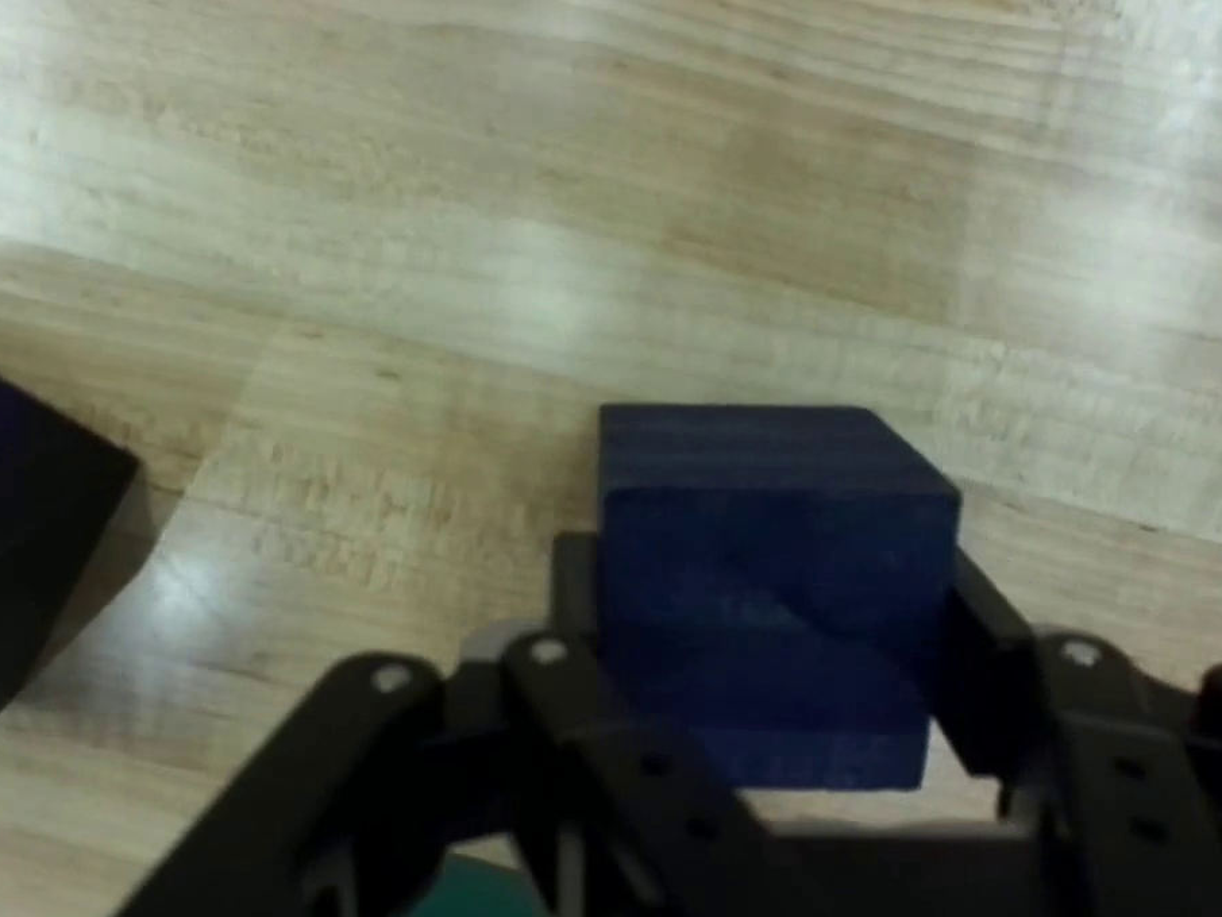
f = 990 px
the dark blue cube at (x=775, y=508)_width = 2.0 inches
